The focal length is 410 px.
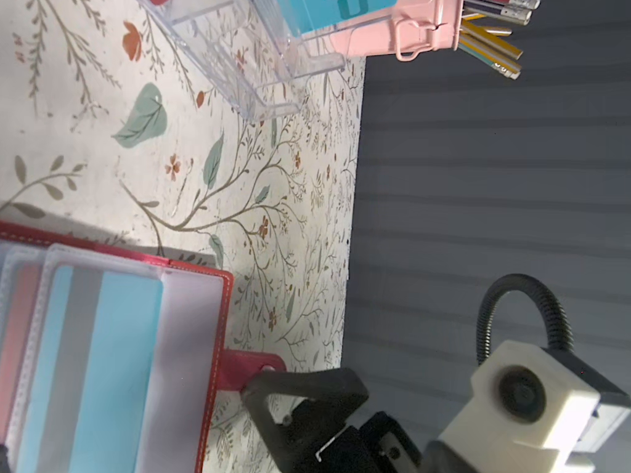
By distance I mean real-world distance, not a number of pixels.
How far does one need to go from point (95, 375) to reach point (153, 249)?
0.189ft

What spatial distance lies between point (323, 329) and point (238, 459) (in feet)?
0.88

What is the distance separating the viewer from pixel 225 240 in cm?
22.8

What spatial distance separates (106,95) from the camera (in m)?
0.12

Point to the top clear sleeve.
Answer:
(56, 270)

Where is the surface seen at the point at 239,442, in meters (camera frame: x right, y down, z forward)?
(-0.053, 0.130, 0.277)

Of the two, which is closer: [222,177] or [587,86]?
[222,177]

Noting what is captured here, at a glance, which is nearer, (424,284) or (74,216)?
(74,216)

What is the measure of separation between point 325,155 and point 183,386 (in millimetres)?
330

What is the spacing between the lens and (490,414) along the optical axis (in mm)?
210

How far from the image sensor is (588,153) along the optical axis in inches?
27.29

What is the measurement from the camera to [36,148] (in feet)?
0.32

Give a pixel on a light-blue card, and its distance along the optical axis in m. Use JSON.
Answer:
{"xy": [106, 404], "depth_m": 0.119}

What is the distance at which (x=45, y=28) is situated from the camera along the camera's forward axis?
0.323 feet

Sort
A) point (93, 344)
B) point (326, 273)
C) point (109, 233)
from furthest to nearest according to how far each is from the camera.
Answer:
point (326, 273) → point (109, 233) → point (93, 344)

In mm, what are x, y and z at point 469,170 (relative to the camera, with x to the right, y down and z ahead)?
(225, -96, 721)

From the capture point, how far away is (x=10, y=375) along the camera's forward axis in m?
0.08

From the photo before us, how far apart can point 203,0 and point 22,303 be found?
114 mm

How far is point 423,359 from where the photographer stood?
73.0 centimetres
